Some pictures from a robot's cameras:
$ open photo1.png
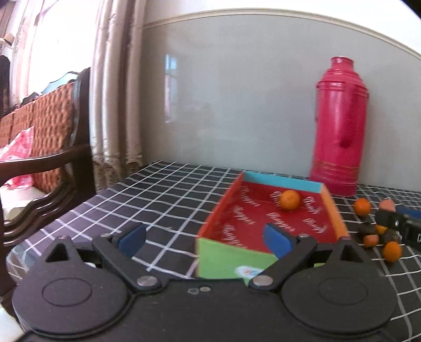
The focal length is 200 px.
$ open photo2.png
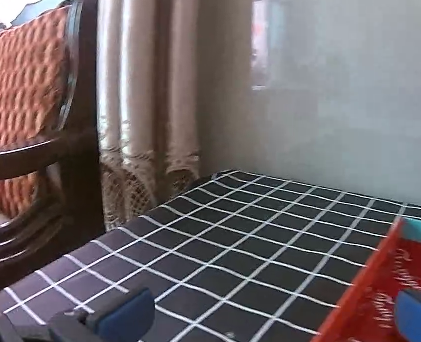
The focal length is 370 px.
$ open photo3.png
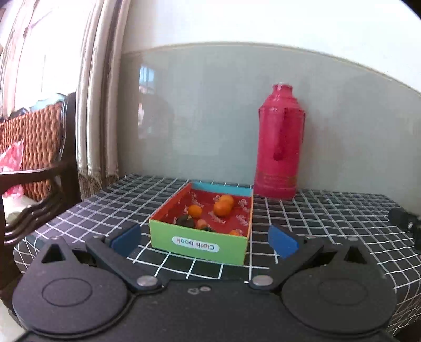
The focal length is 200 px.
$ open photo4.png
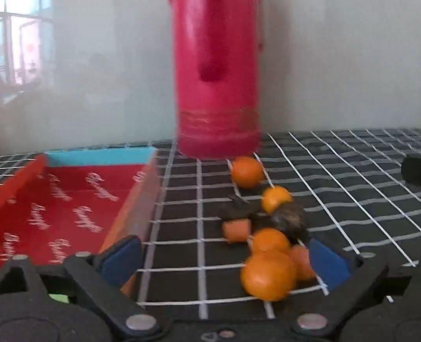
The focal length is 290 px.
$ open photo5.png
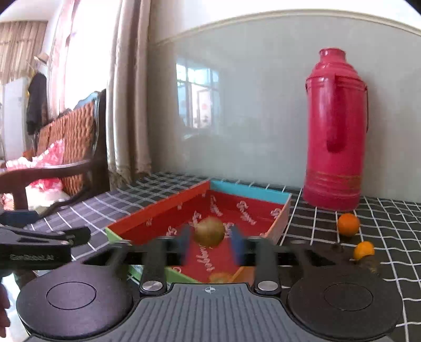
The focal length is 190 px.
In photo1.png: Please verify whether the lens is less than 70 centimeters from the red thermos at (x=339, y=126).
Yes.

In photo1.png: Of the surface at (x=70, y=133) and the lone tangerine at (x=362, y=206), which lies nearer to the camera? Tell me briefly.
Should be the lone tangerine at (x=362, y=206).

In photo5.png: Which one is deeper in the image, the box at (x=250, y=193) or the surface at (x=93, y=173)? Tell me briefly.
It would be the surface at (x=93, y=173).

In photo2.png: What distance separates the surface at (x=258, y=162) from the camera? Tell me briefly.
Roughly 66.0 centimeters.

